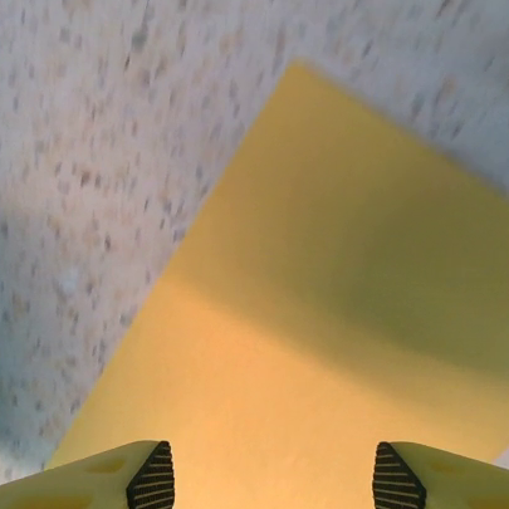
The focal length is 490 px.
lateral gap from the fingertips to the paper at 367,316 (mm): 24 to the right
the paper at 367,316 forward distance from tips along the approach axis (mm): 39
